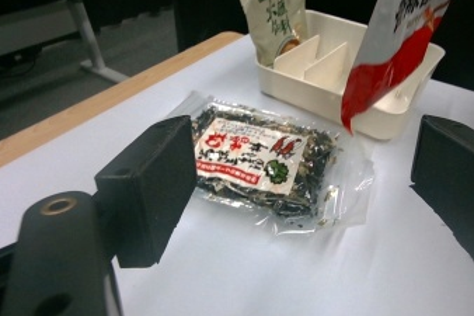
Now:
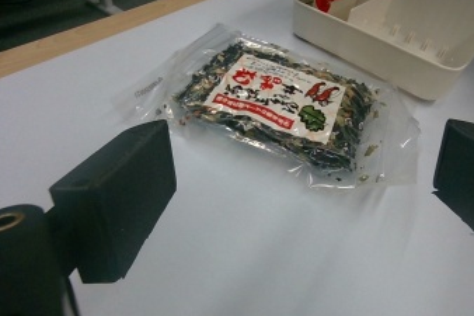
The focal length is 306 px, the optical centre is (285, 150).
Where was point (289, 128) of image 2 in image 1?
[256, 184]
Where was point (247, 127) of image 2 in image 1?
[218, 187]
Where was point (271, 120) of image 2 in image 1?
[239, 178]
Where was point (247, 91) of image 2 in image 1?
[218, 154]
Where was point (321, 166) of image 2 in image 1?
[284, 216]
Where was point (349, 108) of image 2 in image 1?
[310, 158]
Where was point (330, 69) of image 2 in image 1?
[293, 122]
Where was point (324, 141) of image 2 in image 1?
[287, 192]
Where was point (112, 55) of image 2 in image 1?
[100, 132]
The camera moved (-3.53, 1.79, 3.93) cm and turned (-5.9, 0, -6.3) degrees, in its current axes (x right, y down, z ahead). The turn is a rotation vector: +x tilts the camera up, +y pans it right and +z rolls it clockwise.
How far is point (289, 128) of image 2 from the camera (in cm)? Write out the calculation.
In image 1: (256, 184)
Lens distortion: small
Without the rotation = (256, 184) rotated by (5.9, 0, 6.3) degrees = (254, 149)
Shift in x = 254 - 289 = -35 px
Pixels from centre = 254 - 285 = -31 px
Depth = (focal length × move right - pixels from centre × move ahead) / shift = (306 × (-3.53) - (-31) × 3.93) / (-35) = (-1080.18 - (-121.83)) / (-35) = -958.35 / (-35) = 27.4 cm
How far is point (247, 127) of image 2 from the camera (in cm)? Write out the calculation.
In image 1: (218, 187)
Lens distortion: small
Without the rotation = (218, 187) rotated by (5.9, 0, 6.3) degrees = (216, 148)
Shift in x = 216 - 247 = -31 px
Pixels from centre = 216 - 285 = -69 px
Depth = (focal length × move right - pixels from centre × move ahead) / shift = (306 × (-3.53) - (-69) × 3.93) / (-31) = (-1080.18 - (-271.17)) / (-31) = -809.01 / (-31) = 26.1 cm
